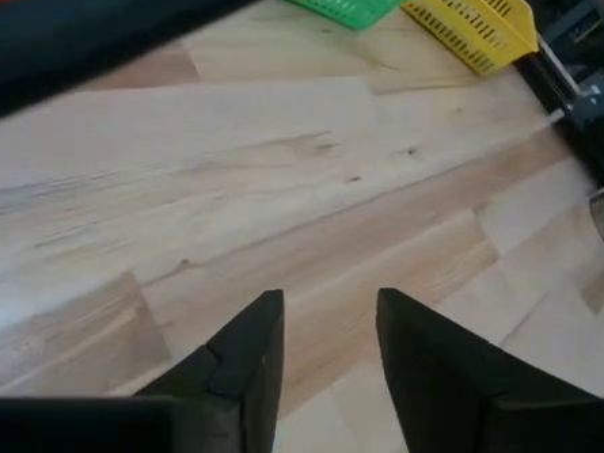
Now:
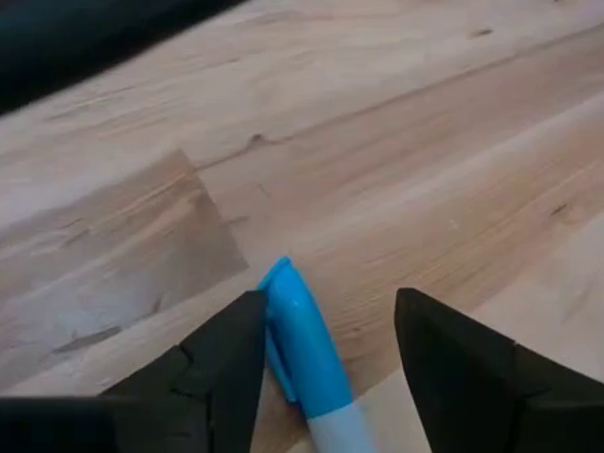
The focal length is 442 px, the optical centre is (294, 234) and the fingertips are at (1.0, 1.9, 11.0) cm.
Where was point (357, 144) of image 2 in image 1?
[255, 267]
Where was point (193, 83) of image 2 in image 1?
[143, 219]
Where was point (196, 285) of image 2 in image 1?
[132, 373]
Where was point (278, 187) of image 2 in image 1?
[197, 300]
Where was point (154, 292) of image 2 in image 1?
[104, 377]
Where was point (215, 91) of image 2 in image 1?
[158, 225]
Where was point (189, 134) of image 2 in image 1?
[138, 259]
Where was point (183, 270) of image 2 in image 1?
[125, 361]
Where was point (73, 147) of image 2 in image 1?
[54, 267]
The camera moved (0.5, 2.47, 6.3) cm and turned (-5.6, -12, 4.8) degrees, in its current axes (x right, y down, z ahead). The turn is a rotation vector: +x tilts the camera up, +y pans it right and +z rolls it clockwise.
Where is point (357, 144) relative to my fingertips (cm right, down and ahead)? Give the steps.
Match in image 1: (255, 267)
Lens distortion: small
With the camera's turn undone = (255, 267) rotated by (5.6, 12, -4.8) degrees = (349, 223)
Shift in y = 223 - 144 = 79 px
Pixels from centre = 223 - 234 = -11 px
Depth = (focal length · move down - pixels from centre · move ahead) / shift = (442 · 2.47 - (-11) · 6.3) / 79 = (1091.74 - (-69.3)) / 79 = 1161.04 / 79 = 14.7 cm
Right of the camera = (x - centre x) · depth / focal length = (357 - 294) · 14.7 / 442 = 2.1 cm
Down from the camera = (y - centre y) · depth / focal length = (144 - 234) · 14.7 / 442 = -3.0 cm
Offset = (right, down, depth) - fingertips = (2.1, -3.0, 14.7) - (1.0, 1.9, 11.0) = (1.1, -4.9, 3.7) cm
Between the fingers? no
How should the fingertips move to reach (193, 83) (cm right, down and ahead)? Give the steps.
Match in image 1: (143, 219)
Lens distortion: small
With the camera's turn undone = (143, 219) rotated by (5.6, 12, -4.8) degrees = (238, 186)
Shift in y = 186 - 83 = 103 px
Pixels from centre = 186 - 234 = -48 px
Depth = (focal length · move down - pixels from centre · move ahead) / shift = (442 · 2.47 - (-48) · 6.3) / 103 = (1091.74 - (-302.4)) / 103 = 1394.14 / 103 = 13.5 cm
Right of the camera = (x - centre x) · depth / focal length = (193 - 294) · 13.5 / 442 = -3.1 cm
Down from the camera = (y - centre y) · depth / focal length = (83 - 234) · 13.5 / 442 = -4.6 cm
Offset = (right, down, depth) - fingertips = (-3.1, -4.6, 13.5) - (1.0, 1.9, 11.0) = (-4.1, -6.5, 2.5) cm
Between the fingers? no
